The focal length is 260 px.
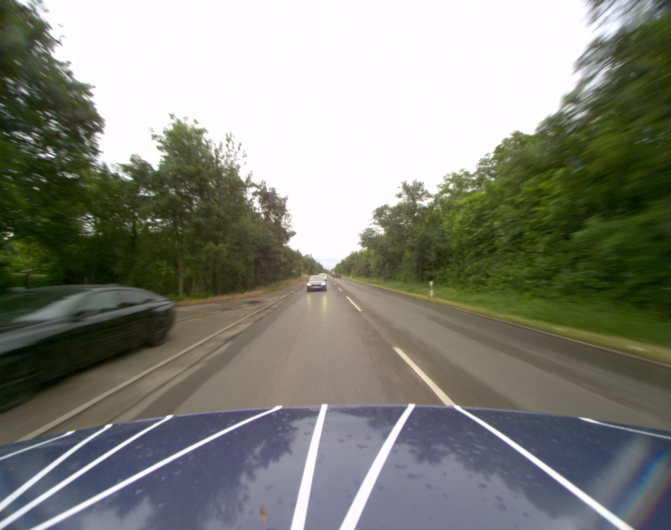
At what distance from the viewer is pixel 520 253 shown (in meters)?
14.6

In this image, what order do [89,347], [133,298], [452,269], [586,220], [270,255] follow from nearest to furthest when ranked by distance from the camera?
[89,347], [133,298], [586,220], [452,269], [270,255]

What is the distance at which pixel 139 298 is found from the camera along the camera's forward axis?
215 inches

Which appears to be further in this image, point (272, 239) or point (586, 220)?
point (272, 239)

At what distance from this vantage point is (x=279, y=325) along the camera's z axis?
8551 millimetres

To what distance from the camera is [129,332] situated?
4.71 metres

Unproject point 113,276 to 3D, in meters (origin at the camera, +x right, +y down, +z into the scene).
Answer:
(-17.78, 0.90, 19.84)

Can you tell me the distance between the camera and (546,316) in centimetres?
929

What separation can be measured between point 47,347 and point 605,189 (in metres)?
16.2

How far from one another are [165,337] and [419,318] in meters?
7.91

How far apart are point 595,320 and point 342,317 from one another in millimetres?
7465

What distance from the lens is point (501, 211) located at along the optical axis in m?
14.9

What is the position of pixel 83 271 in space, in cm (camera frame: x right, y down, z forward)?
(-2036, 51, 1994)

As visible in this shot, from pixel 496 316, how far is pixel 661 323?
3882mm

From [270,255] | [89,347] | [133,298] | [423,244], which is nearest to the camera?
[89,347]

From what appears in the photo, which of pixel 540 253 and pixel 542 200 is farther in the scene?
pixel 542 200

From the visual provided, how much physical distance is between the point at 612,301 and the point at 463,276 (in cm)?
955

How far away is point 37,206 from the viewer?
10.8 meters

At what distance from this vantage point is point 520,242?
1468cm

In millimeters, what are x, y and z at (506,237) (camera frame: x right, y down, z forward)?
(9648, -1560, 15176)

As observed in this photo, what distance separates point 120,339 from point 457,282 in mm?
18986

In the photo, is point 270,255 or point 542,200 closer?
point 542,200

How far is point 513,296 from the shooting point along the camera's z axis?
12.4m
